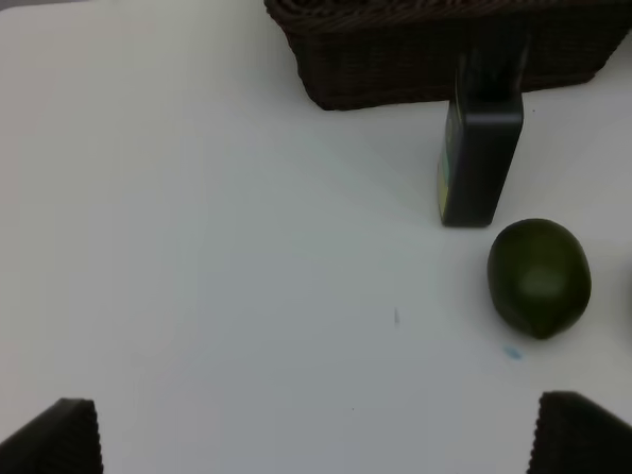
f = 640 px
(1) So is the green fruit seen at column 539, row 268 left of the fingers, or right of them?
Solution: The green fruit seen at column 539, row 268? right.
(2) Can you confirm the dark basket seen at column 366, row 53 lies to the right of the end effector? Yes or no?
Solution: yes
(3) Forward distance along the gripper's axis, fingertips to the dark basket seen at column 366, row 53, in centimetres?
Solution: Around 37.9 centimetres forward.
